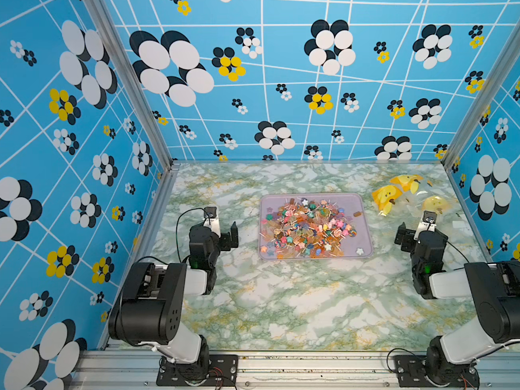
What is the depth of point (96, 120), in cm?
83.6
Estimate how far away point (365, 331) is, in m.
0.815
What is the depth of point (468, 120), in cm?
107.6
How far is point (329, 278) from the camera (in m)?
0.915
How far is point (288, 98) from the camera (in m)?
1.048
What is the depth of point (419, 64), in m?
0.942
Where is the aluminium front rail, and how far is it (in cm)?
(265, 383), 74.1 cm
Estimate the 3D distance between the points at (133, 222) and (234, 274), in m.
0.421
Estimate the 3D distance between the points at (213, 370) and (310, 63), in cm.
93.0
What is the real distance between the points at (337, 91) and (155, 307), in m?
0.861
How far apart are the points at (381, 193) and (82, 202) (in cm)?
92.1
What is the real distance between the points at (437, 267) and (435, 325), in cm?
20.5
